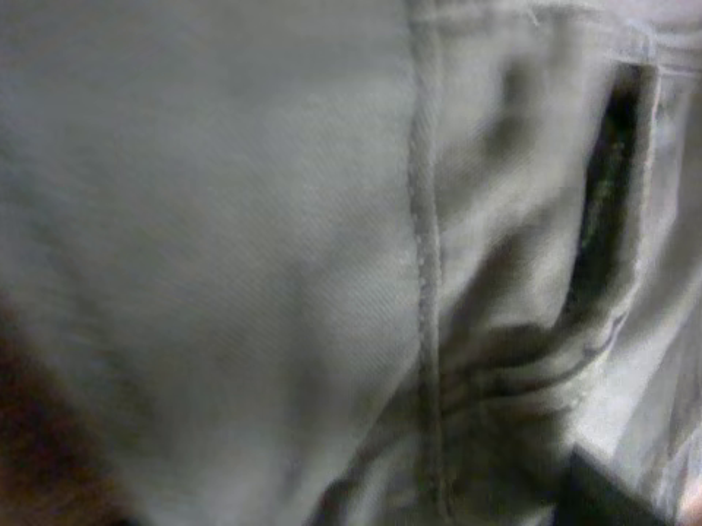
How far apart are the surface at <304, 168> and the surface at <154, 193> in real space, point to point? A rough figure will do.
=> 3 cm
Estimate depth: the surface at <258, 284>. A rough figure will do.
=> 10 cm
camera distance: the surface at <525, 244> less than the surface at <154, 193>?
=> No
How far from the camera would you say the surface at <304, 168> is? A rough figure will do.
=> 10 cm
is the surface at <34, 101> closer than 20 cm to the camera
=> Yes
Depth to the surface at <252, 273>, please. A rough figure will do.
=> 10 cm
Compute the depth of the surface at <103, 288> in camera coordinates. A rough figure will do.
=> 9 cm
